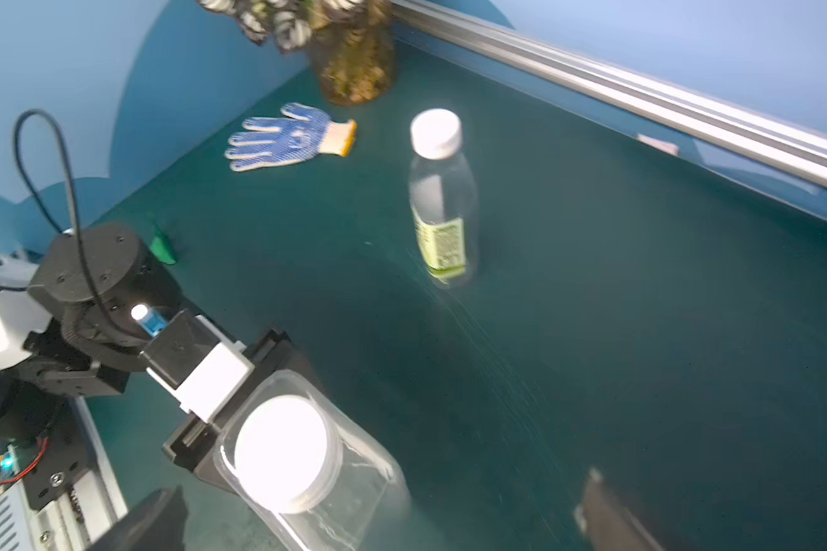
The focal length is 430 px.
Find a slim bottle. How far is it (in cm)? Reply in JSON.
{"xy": [443, 191], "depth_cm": 38.5}
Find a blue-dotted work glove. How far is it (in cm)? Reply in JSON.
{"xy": [279, 141], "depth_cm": 72.2}
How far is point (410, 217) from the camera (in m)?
0.577
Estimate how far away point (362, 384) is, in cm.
46.4
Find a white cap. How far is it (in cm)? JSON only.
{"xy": [435, 127], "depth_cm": 35.9}
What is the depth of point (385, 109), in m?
0.715
